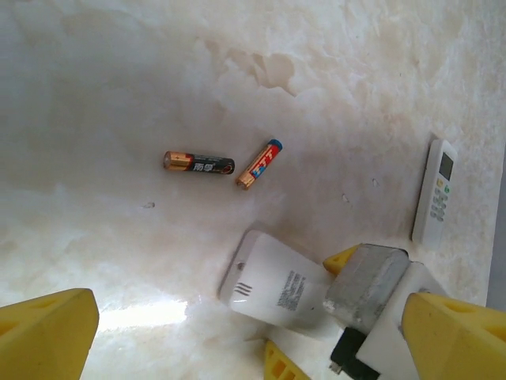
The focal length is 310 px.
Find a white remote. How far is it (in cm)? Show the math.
Position in the image: (436, 188)
Opposite edges: (425, 245), (446, 141)
Size in pixels = √((446 − 425)² + (245 − 141)²) = 106 px
Physical size ≈ 12.9 cm
Depth = focal length × physical size / size in pixels = 310 × 12.9 / 106 = 37.7 cm
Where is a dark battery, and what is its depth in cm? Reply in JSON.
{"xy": [179, 161], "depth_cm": 17.1}
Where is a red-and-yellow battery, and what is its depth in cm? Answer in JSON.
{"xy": [269, 152], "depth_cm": 21.1}
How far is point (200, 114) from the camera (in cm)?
18.6
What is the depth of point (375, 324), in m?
0.129
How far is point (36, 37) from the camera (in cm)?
13.5
